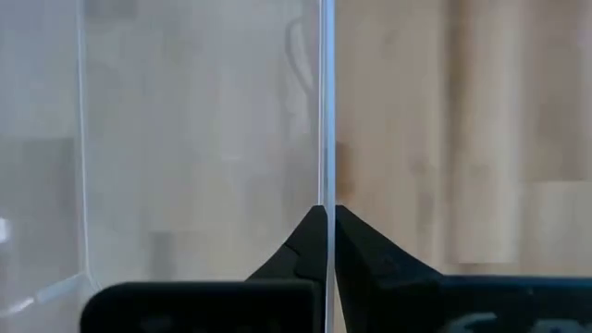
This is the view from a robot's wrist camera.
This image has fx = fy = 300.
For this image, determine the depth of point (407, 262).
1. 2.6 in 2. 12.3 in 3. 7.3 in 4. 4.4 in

1.

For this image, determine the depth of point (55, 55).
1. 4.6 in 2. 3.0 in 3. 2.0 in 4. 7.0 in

4.

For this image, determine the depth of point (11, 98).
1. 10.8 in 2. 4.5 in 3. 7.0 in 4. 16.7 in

3.

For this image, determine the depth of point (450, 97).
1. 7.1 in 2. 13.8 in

1.

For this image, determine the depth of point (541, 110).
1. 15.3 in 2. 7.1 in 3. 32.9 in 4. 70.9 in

2.

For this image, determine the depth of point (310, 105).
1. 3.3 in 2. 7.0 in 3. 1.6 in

2.

